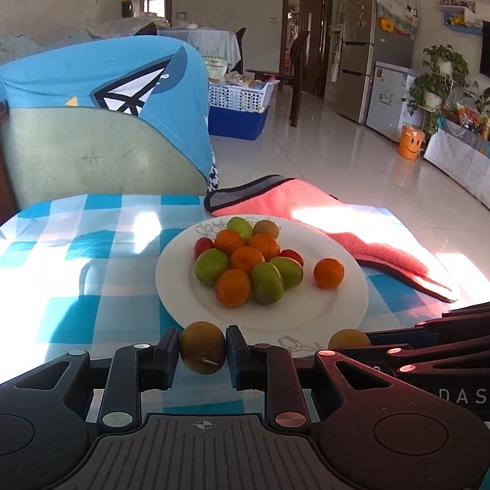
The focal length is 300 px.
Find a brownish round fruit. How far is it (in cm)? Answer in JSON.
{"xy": [203, 347], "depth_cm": 13.7}
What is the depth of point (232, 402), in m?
0.19
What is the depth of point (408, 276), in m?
0.28
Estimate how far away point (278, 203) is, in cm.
38.2
